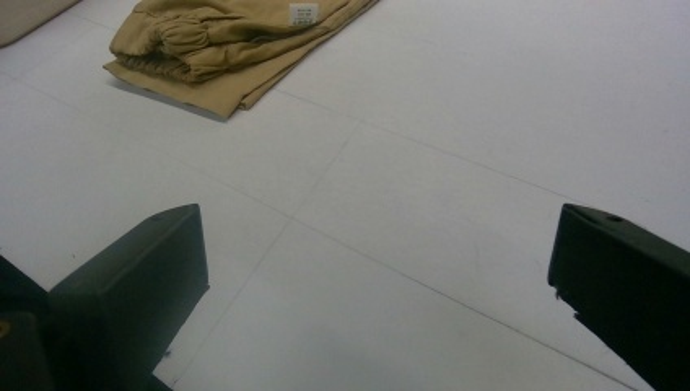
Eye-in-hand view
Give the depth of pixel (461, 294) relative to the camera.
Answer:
approx. 19 cm
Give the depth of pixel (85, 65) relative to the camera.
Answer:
approx. 32 cm
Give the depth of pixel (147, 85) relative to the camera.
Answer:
approx. 29 cm
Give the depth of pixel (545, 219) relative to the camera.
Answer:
approx. 21 cm
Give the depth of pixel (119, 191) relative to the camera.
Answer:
approx. 24 cm
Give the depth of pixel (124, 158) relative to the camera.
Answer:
approx. 26 cm
